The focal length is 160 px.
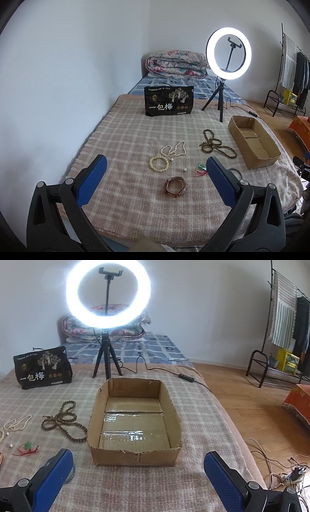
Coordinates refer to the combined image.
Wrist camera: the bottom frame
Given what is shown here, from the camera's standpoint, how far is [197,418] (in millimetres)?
431

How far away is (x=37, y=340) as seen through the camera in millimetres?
836

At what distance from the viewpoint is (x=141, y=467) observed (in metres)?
0.275

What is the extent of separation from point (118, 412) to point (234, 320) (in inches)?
78.45

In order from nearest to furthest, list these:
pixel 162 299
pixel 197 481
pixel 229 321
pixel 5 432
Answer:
pixel 197 481, pixel 5 432, pixel 162 299, pixel 229 321

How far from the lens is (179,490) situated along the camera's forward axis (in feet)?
0.773

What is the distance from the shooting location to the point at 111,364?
740 mm

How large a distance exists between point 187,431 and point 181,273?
1.789m

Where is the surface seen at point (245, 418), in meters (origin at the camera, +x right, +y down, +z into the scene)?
(0.677, 0.217, 1.025)

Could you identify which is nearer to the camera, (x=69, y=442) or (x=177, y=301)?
(x=69, y=442)

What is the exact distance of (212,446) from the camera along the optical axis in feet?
1.112

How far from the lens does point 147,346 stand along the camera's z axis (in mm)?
1188

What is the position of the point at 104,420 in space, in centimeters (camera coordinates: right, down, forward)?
(-12.8, 8.6, 37.7)

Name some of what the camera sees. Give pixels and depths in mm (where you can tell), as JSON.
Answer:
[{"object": "power strip", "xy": [290, 476]}, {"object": "brown bead string", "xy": [64, 422]}, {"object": "cardboard box", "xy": [136, 457], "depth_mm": 243}, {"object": "clothes rack", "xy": [290, 328]}]

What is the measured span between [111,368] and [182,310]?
1388 mm

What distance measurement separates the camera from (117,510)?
191 millimetres

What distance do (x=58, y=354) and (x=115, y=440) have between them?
39.8 cm

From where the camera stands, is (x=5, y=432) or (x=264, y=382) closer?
(x=5, y=432)
